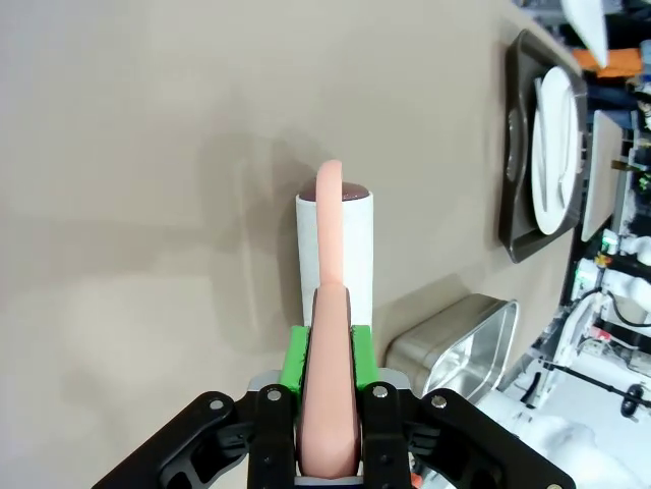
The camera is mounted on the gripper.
Question: Is the gap between the camera and the roll at (358, 255) smaller than 40 centimeters? True or false?
Answer: true

Question: Which one is closer up, the spot at (349, 223) or the spot at (350, 42)?
Answer: the spot at (349, 223)

Question: Range to the spot at (596, 168)? No need to be exact.
Answer: 131 centimeters

Question: What depth would a depth sensor at the camera report for the spot at (372, 136)? No need to be exact.
Answer: 25 centimeters

Question: Compute the depth of the spot at (45, 235) in camera coordinates. No need to be exact.
Answer: 14 centimeters

Question: The spot at (66, 465) farther than the spot at (77, 40) by? No need to be exact.
Answer: 3 centimeters

